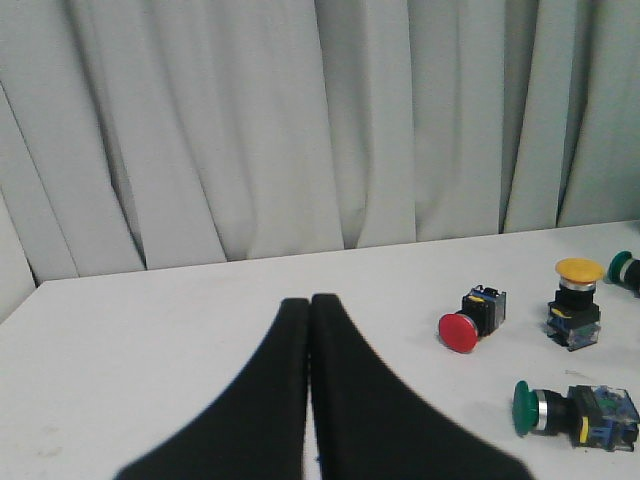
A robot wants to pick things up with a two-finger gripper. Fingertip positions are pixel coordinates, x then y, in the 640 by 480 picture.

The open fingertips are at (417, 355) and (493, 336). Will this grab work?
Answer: No

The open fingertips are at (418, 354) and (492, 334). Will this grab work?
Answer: No

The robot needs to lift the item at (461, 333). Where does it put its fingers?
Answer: [[424, 326], [492, 365]]

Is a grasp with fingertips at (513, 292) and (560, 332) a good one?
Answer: No

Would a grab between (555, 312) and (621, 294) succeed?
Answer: Yes

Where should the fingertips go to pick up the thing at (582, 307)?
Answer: [[539, 289], [613, 301]]

